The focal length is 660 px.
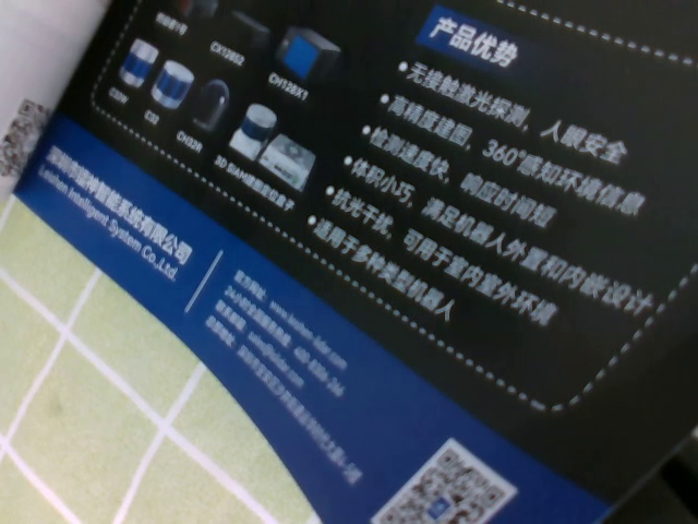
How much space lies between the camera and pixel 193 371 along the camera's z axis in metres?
0.181

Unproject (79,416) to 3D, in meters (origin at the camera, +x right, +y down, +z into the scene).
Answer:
(-0.079, 0.041, 0.196)

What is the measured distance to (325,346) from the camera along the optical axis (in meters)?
0.154

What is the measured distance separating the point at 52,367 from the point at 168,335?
45mm

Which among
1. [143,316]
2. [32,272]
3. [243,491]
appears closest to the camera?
[243,491]

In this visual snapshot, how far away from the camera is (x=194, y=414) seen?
0.179 m

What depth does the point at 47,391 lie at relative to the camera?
0.203 metres

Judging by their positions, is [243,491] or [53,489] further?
[53,489]

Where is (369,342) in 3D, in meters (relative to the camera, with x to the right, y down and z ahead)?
(0.005, 0.015, 0.149)

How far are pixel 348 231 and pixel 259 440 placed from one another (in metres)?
0.059

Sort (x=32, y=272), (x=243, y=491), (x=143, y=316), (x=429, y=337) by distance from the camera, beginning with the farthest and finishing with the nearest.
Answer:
(x=32, y=272) → (x=143, y=316) → (x=243, y=491) → (x=429, y=337)

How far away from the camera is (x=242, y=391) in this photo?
0.546ft

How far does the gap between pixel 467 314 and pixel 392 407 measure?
26mm

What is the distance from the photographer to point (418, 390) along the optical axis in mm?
142

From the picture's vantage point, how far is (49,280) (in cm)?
20.9

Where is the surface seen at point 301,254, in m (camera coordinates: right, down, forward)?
(-0.011, -0.005, 0.160)

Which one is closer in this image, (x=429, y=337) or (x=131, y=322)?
(x=429, y=337)

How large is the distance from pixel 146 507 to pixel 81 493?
24mm

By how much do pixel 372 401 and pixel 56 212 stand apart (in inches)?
4.77

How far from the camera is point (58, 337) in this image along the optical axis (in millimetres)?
204

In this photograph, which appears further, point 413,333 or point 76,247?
point 76,247

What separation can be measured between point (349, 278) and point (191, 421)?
6.3cm

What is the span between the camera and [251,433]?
0.559 ft
